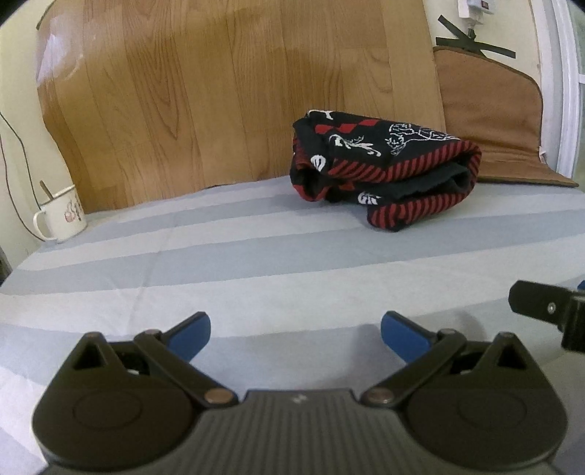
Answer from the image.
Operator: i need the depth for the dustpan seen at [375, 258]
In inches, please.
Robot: I'd need a view that shows the dustpan, and this one doesn't.
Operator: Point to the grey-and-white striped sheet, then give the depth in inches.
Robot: [256, 263], 10.1 in
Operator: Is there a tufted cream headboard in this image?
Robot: no
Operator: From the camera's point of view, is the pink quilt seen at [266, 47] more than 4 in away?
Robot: This image doesn't seem to have a pink quilt in it.
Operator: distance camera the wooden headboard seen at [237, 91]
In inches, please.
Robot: The camera is 15.1 in from the wooden headboard seen at [237, 91].
